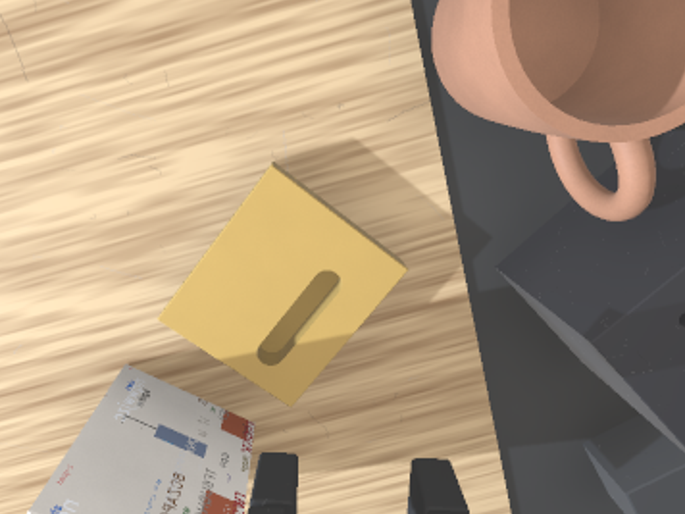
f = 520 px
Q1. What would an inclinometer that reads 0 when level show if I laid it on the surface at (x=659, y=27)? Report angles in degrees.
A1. Around 87 deg.

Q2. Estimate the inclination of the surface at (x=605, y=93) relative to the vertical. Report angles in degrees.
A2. Around 3 deg.

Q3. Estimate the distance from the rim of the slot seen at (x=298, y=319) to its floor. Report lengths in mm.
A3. Around 13 mm.

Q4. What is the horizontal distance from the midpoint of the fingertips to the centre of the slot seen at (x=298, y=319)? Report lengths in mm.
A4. Around 15 mm.

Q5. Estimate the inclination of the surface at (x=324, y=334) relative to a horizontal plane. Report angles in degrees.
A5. Around 0 deg.

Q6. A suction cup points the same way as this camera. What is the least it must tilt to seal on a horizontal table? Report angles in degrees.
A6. Around 17 deg.

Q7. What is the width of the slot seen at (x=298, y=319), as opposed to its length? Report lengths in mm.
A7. Around 12 mm.

